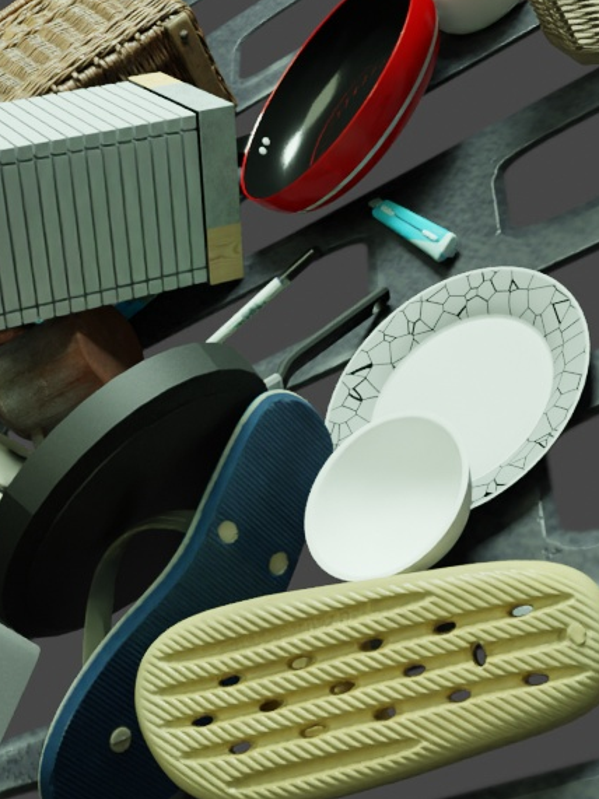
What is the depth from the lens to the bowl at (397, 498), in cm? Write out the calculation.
Opposite edges: (307, 498), (471, 498)
Real span across the view ≈ 9.5 cm
Span in pixels = 471 - 307 = 164 px
Focal length ≈ 1280 px
Distance = focal length · real span / span in pixels = 1280 · 9.5 / 164 = 74.1 cm
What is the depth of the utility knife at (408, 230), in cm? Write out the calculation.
Opposite edges: (369, 202), (456, 254)
Real span across the view ≈ 7.4 cm
Span in pixels = √((456 - 369)² + (254 - 202)²) = 101 px
Distance = focal length · real span / span in pixels = 1280 · 7.4 / 101 = 93.8 cm
